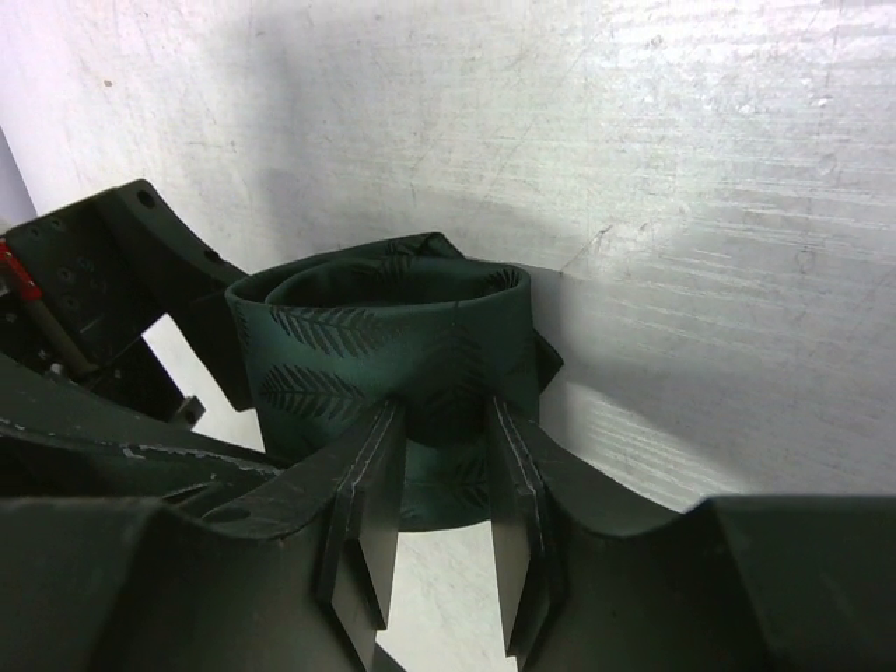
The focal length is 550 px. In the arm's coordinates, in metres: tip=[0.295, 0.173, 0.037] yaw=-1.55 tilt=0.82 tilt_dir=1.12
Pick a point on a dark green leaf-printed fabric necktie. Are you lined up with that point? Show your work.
Dark green leaf-printed fabric necktie: pixel (422, 325)
Spot straight below the gripper: (434, 403)
Gap right in the picture ~ 0.000 m
Gap up in the picture ~ 0.026 m
Picture right, in the arm's axes = (cos(yaw), sin(yaw)) = (cos(-1.55), sin(-1.55)) = (0.021, -1.000)
Picture up, in the arm's axes = (-sin(yaw), cos(yaw)) = (1.000, 0.021)
Move = gap right * picture right + gap up * picture up = 0.000 * (0.021, -1.000) + 0.026 * (1.000, 0.021) = (0.026, 0.001) m
Goal = tip + move = (0.295, 0.173) + (0.026, 0.001) = (0.321, 0.174) m
Length of the move = sqrt(0.026**2 + 0.001**2) = 0.026 m
Lined up (within 0.02 m)? 0.026 >= 0.02, so no
